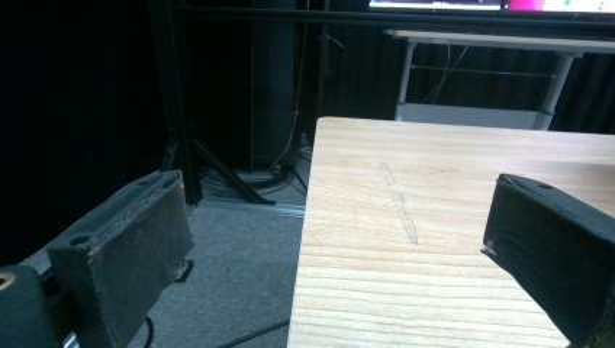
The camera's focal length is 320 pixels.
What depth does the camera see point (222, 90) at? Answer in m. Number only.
1.20
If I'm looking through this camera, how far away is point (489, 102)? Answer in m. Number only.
1.31
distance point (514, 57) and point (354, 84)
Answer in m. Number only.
0.63
